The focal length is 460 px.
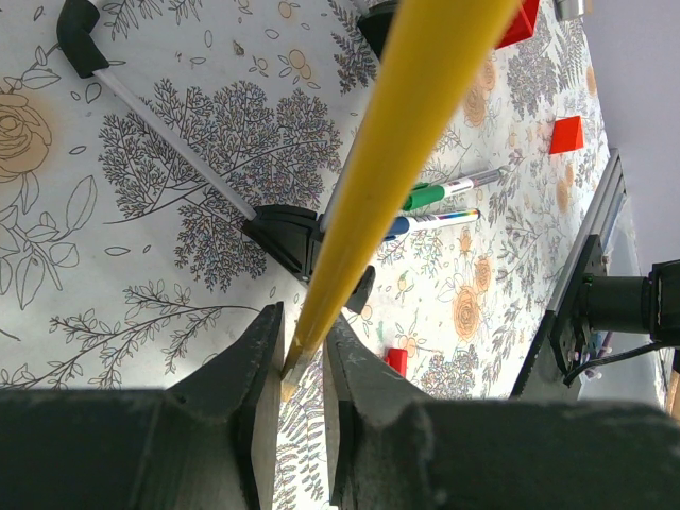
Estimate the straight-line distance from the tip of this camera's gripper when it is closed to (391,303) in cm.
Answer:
14.3

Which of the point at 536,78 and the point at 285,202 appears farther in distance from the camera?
the point at 536,78

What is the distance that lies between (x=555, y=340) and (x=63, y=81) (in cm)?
47.7

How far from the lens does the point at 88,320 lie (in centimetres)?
15.2

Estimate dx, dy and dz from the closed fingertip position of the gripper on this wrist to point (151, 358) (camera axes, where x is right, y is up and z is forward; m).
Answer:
(-0.059, -0.019, 0.020)

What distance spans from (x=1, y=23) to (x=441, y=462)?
0.18 metres

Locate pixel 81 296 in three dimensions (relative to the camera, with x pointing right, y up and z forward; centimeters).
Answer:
(-8.9, -1.4, 15.1)

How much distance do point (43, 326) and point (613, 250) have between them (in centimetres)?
73.6

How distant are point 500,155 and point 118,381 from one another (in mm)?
363

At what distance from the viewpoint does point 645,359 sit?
80.7 centimetres

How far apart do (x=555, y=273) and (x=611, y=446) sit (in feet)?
1.70

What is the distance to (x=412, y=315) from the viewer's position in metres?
0.30

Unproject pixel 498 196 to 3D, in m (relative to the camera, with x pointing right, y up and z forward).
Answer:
(0.137, 0.051, 0.406)

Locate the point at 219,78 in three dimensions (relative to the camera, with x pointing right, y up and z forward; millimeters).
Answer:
(-53, 77, 197)

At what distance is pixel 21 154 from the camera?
139 mm

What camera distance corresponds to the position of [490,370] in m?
0.38

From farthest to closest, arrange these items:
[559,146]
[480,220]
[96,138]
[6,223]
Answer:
[559,146]
[480,220]
[96,138]
[6,223]

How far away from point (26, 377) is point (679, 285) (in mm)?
536

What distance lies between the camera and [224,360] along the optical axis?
9.4 centimetres

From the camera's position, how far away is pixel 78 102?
0.499 feet

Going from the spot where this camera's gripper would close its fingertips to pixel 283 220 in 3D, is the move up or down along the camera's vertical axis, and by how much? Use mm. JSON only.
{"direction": "up", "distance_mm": 36}

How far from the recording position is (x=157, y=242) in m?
0.17

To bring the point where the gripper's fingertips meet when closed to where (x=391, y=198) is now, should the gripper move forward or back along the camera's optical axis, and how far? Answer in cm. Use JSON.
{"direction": "back", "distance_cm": 10.3}

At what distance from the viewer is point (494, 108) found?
40.7 centimetres

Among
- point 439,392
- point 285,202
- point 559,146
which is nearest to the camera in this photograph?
point 285,202

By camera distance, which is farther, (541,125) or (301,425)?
(541,125)

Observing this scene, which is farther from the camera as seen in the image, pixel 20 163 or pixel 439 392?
pixel 439 392
